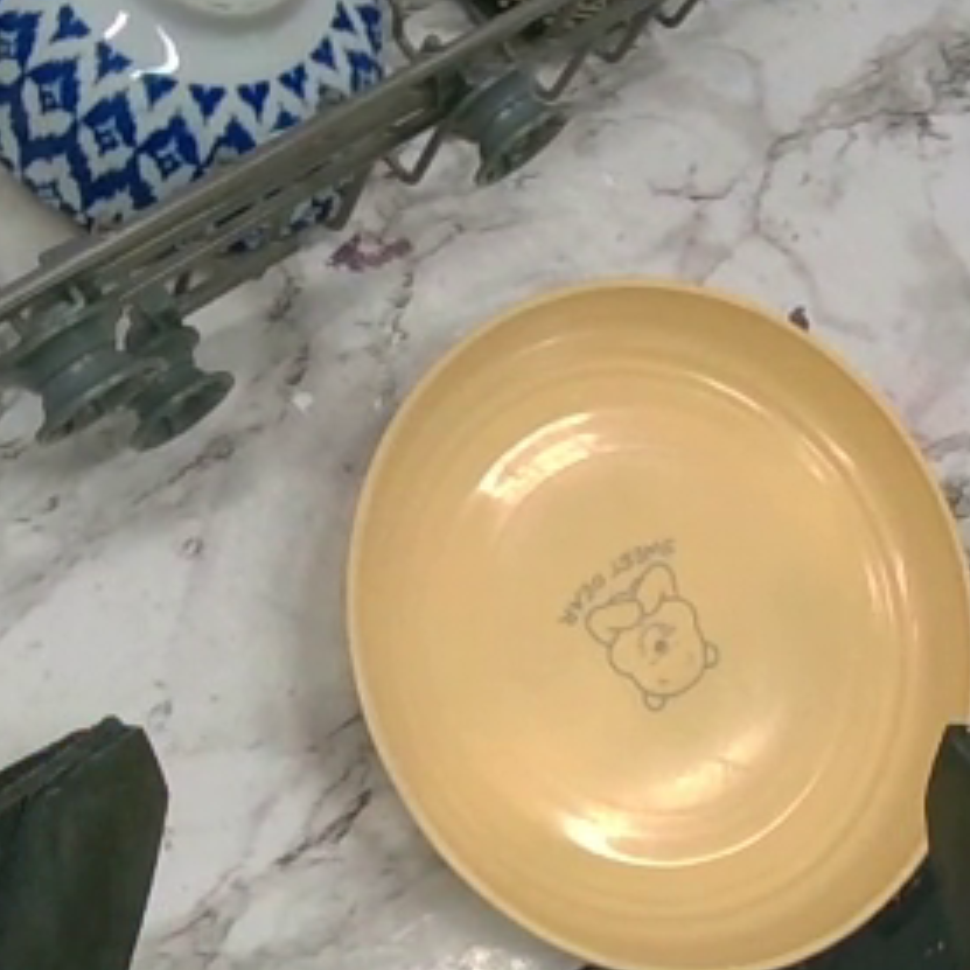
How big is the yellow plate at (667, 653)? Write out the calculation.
True size: about 19.6 cm
Edges: (507, 318), (822, 947)
Size in the image = sqrt((822 - 507)^2 + (947 - 318)^2) = 703 px
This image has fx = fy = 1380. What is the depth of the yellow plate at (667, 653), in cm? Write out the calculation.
Depth = focal length * true size / size in the image = 1380 * 19.6 / 703 = 38.5 cm
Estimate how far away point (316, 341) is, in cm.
38.6
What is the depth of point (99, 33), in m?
0.32
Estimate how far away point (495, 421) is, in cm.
39.1
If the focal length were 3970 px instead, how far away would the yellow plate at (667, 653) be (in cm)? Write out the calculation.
Depth = focal length * true size / size in the image = 3970 * 19.6 / 703 = 110.7 cm
